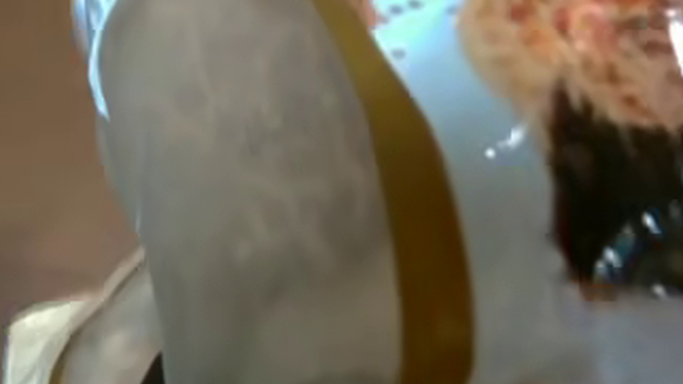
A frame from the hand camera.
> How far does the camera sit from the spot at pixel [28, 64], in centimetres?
About 40.3 centimetres.
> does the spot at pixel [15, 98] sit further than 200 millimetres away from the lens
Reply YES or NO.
YES.
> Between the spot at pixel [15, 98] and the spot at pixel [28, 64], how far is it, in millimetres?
About 24 millimetres.
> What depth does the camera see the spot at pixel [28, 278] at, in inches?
About 14.4 inches.
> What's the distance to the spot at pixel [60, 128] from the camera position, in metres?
About 0.390 metres.
